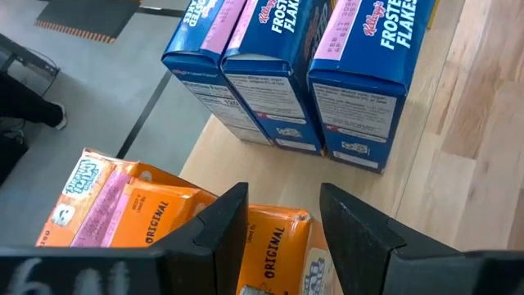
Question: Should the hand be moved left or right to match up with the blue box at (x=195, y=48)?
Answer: The blue box at (x=195, y=48)? left.

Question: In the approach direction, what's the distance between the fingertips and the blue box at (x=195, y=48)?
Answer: Approx. 0.057 m.

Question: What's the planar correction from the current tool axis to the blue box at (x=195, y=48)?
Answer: It's 0.048 m to the left and 0.058 m up.

